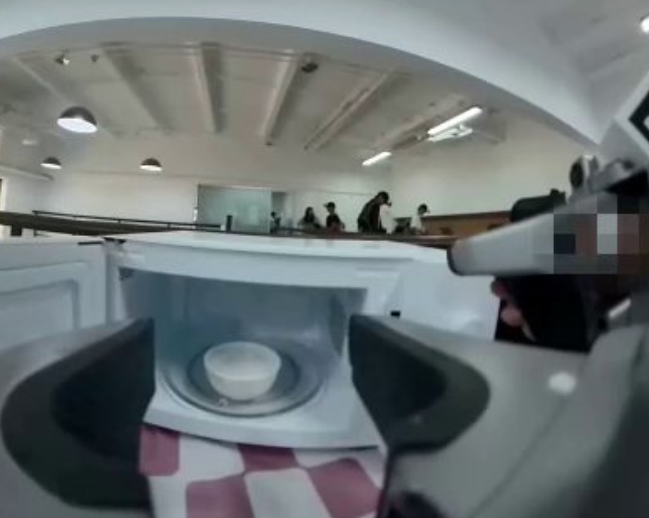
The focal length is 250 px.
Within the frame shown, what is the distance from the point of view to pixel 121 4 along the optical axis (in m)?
0.61

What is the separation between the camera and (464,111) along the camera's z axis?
3544 millimetres

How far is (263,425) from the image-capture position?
289 millimetres

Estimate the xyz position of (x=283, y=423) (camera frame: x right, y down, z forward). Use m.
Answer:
(-0.039, 0.203, 0.297)

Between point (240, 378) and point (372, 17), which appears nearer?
point (240, 378)

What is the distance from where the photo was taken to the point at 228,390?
28.7cm

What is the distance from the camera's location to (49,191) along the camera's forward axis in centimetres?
333.5

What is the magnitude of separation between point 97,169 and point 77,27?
16.042 ft

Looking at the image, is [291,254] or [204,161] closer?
[291,254]

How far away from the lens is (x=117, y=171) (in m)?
4.02

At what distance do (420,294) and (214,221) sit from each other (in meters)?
5.61

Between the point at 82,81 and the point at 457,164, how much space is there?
7670 millimetres

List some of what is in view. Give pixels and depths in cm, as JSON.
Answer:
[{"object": "white bowl", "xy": [241, 366], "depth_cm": 30.8}]

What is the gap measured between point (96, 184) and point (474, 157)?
27.162 ft

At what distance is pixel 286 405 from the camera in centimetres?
32.0

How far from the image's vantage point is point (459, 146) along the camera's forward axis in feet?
17.20

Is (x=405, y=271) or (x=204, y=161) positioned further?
(x=204, y=161)

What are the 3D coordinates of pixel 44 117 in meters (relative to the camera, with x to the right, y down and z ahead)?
(-5.436, -2.547, 2.450)
